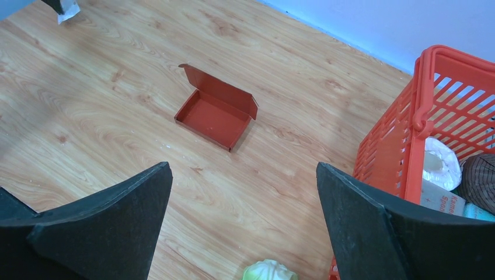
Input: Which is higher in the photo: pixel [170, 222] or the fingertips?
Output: In the photo, the fingertips appear higher than pixel [170, 222].
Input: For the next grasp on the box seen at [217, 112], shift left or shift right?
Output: The box seen at [217, 112]? left.
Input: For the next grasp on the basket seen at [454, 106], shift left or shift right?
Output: The basket seen at [454, 106]? right.
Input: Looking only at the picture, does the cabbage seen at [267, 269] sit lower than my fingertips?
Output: Yes.
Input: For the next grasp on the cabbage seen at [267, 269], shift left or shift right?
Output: The cabbage seen at [267, 269]? right.
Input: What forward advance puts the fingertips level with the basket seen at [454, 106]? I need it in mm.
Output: Approximately 202 mm.
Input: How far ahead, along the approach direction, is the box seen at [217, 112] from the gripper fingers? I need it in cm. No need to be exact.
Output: Roughly 30 cm ahead of the tips.
